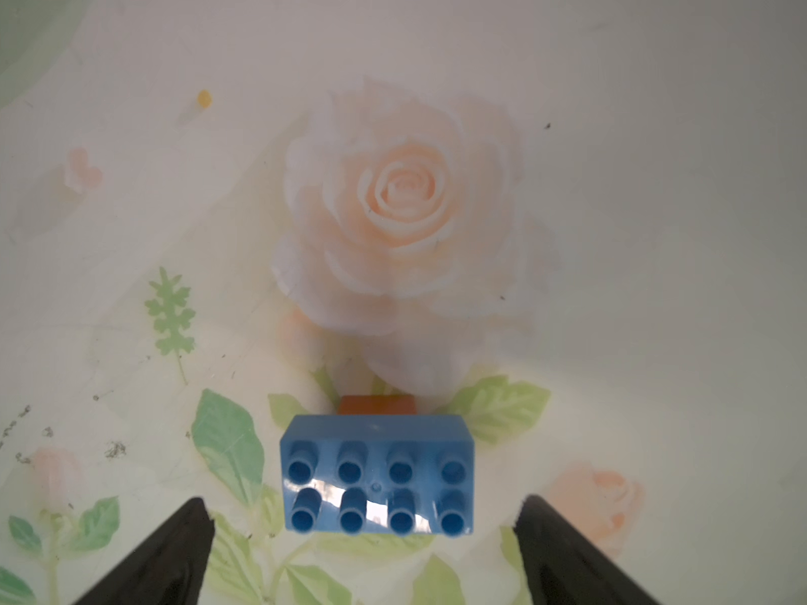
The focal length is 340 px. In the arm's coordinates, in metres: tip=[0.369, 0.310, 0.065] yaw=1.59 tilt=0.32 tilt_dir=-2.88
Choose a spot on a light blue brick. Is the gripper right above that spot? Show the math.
Light blue brick: pixel (376, 487)
Where the gripper would land: (369, 476)
Gap right in the image ≈ 0.002 m
Gap up in the image ≈ -0.003 m
Image right, in the arm's axes = (cos(yaw), sin(yaw)) = (cos(1.59), sin(1.59)) = (-0.019, 1.000)
Image up, in the arm's axes = (-sin(yaw), cos(yaw)) = (-1.000, -0.019)
Move = gap right × image right + gap up × image up = 0.002 × (-0.019, 1.000) + (-0.003) × (-1.000, -0.019) = (0.003, 0.002) m
New position = tip + move = (0.369, 0.310) + (0.003, 0.002) = (0.372, 0.312) m
Distance to move = √(0.003² + 0.002²) = 0.004 m
Lined up (within 0.02 m)? 0.004 < 0.02, so yes
